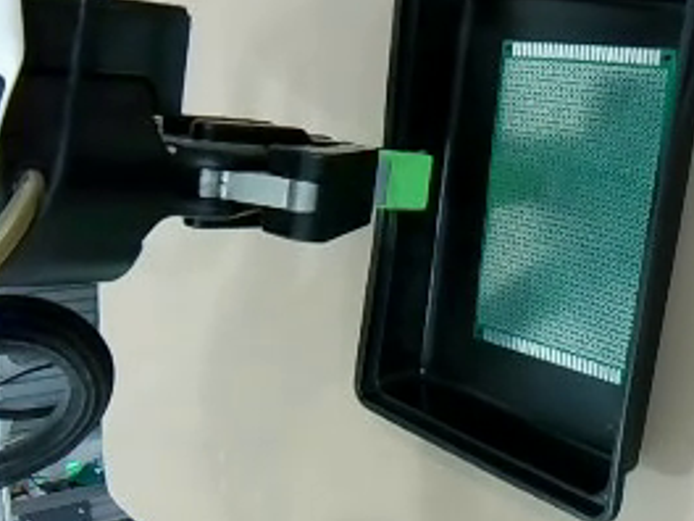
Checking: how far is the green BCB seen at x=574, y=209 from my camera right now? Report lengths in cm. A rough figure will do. 34 cm
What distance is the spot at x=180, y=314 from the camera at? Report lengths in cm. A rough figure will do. 58 cm
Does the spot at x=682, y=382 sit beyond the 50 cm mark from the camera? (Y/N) N
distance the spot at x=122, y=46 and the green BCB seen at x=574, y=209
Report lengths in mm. 170 mm
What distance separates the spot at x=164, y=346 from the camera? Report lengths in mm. 603 mm
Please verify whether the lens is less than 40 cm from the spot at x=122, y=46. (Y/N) Y
